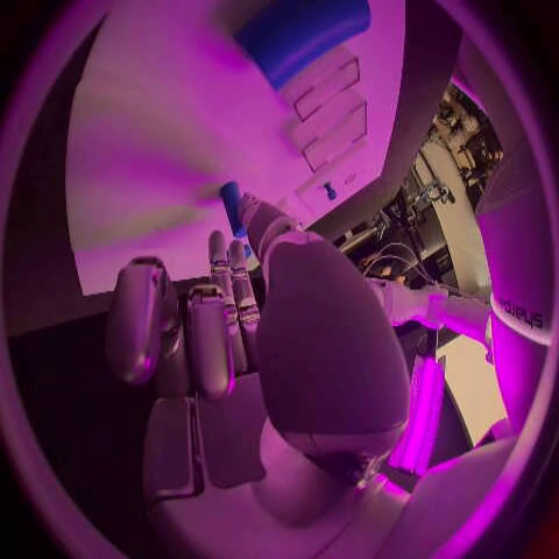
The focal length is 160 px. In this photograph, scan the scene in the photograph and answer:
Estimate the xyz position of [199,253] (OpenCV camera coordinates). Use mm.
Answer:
(-114, -29, 215)

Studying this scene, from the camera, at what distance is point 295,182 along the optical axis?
0.183m

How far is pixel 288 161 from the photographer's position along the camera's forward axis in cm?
14.5

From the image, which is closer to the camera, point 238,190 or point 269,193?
point 238,190

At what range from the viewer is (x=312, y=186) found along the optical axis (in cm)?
19.5

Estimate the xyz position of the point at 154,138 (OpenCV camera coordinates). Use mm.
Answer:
(-74, -68, 62)

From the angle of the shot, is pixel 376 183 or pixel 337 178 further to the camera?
pixel 376 183

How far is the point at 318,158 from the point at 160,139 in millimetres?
132

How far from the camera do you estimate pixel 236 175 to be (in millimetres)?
130

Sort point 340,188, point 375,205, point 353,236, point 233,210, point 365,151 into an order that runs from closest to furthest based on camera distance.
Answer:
point 233,210, point 365,151, point 340,188, point 375,205, point 353,236

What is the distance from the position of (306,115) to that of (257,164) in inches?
2.28

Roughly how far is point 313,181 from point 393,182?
344mm

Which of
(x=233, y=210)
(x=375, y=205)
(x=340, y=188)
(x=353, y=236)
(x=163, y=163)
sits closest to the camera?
(x=163, y=163)

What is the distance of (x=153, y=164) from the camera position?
7.5 cm

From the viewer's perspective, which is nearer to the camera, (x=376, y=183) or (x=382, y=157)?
(x=382, y=157)

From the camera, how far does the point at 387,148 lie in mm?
182

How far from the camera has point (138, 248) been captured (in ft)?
0.412

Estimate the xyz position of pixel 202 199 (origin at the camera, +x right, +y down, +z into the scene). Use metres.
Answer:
(-0.070, -0.059, 0.131)

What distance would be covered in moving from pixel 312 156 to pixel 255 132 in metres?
0.055

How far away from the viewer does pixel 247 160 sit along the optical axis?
121 millimetres

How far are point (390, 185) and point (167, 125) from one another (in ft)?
1.713

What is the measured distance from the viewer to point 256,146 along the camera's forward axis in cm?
11.3
